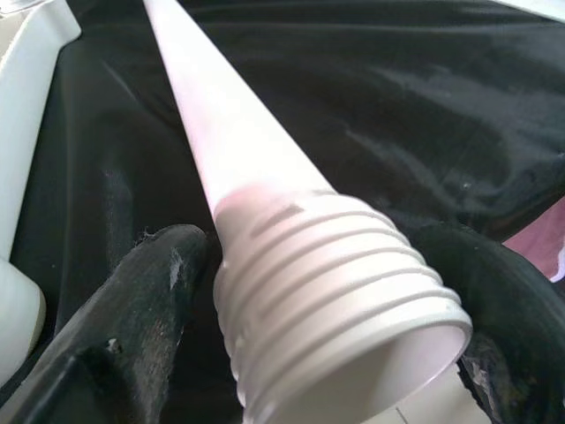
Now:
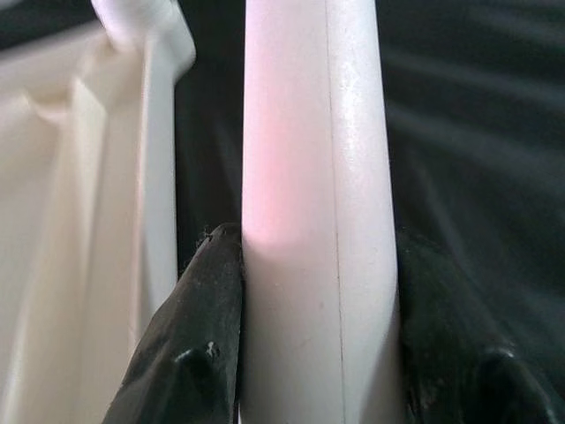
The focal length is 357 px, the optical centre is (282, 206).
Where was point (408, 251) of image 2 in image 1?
on the gripper
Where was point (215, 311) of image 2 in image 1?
on the gripper
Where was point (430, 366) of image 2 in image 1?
on the gripper
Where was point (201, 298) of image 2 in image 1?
on the gripper
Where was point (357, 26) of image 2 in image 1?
out of view
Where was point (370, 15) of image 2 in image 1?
out of view
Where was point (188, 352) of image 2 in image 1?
on the gripper
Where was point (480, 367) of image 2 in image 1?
on the gripper
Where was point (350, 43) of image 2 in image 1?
out of view
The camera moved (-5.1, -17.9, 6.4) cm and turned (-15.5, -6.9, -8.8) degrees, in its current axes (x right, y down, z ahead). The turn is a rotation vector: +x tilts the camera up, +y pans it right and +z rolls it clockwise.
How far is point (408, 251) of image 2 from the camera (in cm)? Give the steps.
Same point in image 1: it moves with the camera, so can't triangulate
Depth by eye ≈ 7.4 cm
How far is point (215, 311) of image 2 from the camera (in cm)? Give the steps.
Same point in image 1: it moves with the camera, so can't triangulate
Depth by eye ≈ 6.3 cm
